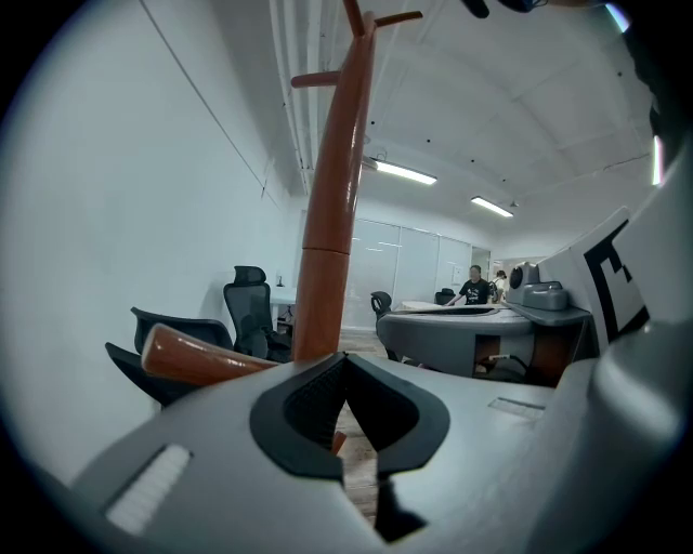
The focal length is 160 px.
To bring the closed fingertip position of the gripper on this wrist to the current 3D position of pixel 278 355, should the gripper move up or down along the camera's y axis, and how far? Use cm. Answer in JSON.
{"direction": "down", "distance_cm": 59.1}

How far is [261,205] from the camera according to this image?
5.946 ft

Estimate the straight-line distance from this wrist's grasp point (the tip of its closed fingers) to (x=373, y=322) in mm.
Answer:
3465

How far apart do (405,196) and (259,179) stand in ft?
9.843

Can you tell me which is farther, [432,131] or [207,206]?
[432,131]

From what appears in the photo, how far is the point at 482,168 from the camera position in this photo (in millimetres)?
2456

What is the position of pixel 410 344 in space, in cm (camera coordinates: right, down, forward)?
(4.5, 4.9, 10.4)

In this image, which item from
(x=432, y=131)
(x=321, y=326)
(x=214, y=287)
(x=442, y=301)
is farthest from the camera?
(x=442, y=301)

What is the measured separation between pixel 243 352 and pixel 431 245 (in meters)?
3.914

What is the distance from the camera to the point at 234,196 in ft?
3.969

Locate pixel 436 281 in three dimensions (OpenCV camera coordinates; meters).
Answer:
(2.139, 0.182, 3.568)

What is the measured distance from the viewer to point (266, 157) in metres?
1.613

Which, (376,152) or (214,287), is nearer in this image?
(214,287)

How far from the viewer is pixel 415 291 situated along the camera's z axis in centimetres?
349.3

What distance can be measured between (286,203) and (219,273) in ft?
6.873

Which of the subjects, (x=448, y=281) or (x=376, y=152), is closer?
(x=376, y=152)

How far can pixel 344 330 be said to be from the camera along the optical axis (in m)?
3.225

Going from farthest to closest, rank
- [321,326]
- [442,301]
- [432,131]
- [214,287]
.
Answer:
[442,301], [432,131], [214,287], [321,326]

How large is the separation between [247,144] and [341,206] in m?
1.821

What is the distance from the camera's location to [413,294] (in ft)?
11.439

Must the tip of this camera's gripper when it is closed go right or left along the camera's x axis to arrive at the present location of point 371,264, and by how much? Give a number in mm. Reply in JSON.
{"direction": "right", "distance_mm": 520}

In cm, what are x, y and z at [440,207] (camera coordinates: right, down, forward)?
(228.7, -163.9, 350.4)

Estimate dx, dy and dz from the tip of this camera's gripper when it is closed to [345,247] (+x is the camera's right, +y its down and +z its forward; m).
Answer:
(-0.008, -0.069, -0.014)

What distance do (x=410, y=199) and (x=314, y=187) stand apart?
396.5cm

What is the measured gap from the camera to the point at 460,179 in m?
2.825

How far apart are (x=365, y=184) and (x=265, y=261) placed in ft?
8.325

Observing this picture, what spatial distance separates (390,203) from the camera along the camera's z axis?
3.326 m
